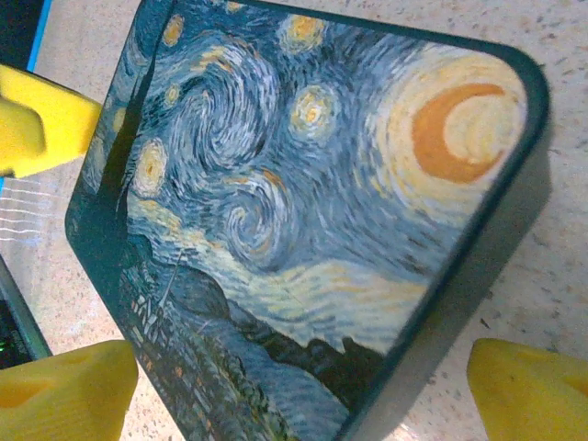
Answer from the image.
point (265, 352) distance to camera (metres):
0.093
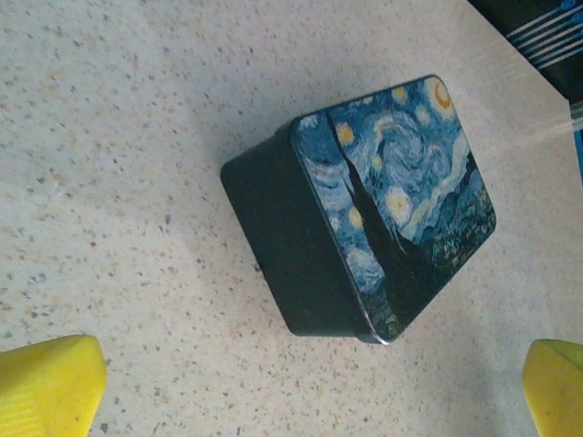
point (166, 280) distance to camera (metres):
0.234
